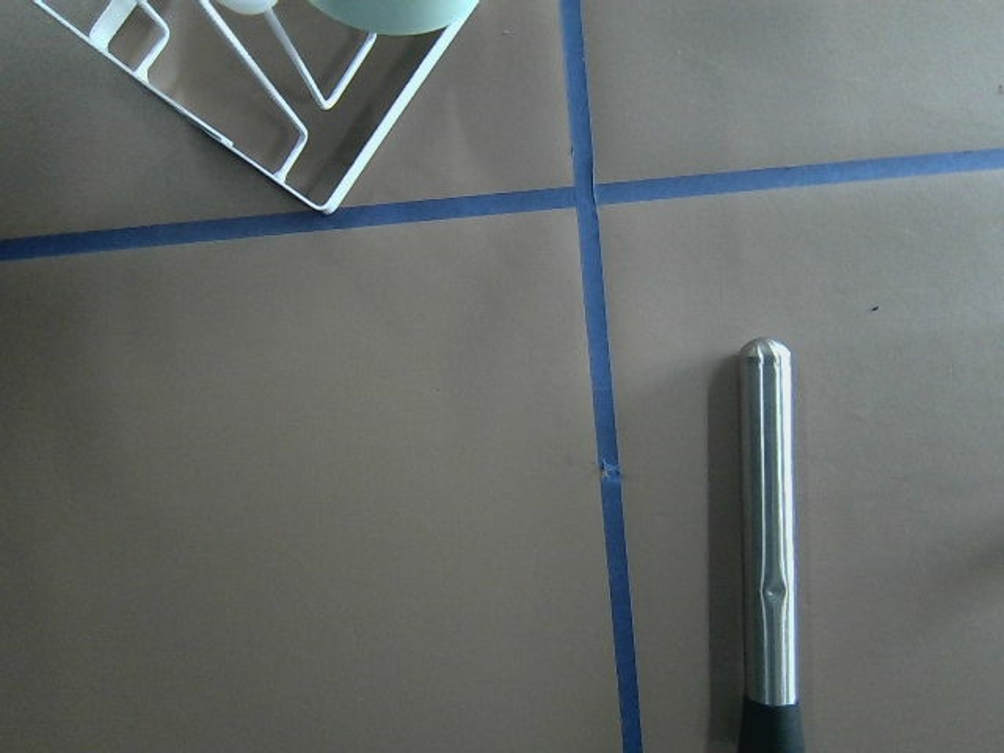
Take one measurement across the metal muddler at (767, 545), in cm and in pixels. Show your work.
Real size ≈ 2.3 cm
Opposite edges: (744, 545), (794, 545)
Size in pixels = 794 - 744 = 50 px
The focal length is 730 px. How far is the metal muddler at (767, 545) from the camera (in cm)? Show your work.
Distance = focal length × real size / size in pixels = 730 × 2.3 / 50 = 33.6 cm
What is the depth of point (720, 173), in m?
0.348
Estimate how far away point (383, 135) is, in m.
0.341
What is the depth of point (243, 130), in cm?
33.9
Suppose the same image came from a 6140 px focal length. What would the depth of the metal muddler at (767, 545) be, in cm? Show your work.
Distance = focal length × real size / size in pixels = 6140 × 2.3 / 50 = 282.4 cm
